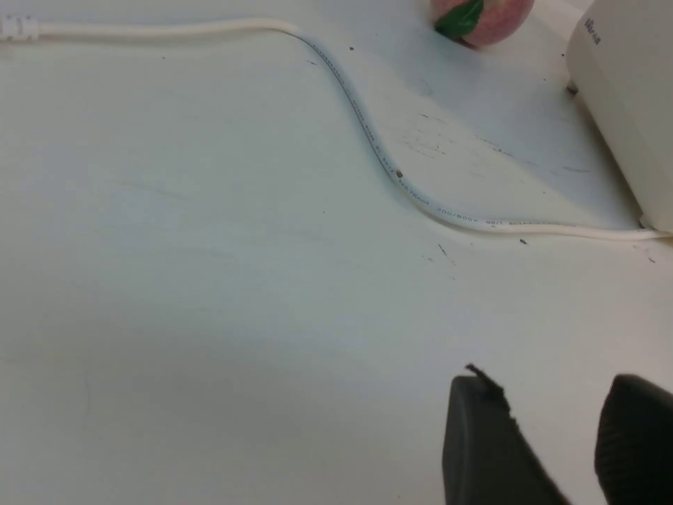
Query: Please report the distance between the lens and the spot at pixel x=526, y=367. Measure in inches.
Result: 10.9
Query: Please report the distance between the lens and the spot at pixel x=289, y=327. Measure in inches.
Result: 9.2
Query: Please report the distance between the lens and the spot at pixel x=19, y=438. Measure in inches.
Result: 6.6
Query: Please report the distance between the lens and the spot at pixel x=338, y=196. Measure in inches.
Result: 11.7
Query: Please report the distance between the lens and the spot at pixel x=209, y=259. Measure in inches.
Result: 9.4
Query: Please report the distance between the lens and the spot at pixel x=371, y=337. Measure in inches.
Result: 9.8
